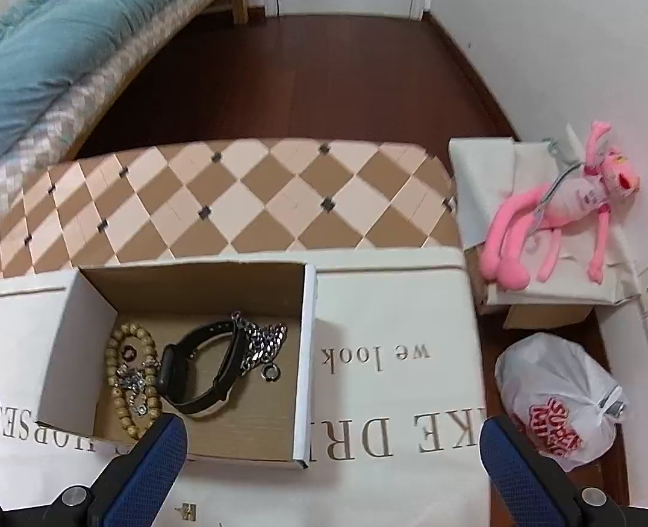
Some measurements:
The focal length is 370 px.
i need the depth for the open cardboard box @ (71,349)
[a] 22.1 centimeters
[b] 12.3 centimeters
[a]
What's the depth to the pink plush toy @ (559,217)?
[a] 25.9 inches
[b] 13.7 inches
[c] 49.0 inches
[a]
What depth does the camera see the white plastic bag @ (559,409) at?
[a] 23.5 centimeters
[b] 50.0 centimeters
[b]
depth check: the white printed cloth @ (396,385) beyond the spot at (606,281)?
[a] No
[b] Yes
[a]
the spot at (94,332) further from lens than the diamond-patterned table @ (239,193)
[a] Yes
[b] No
[b]
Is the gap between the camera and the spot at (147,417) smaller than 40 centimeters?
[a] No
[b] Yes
[b]
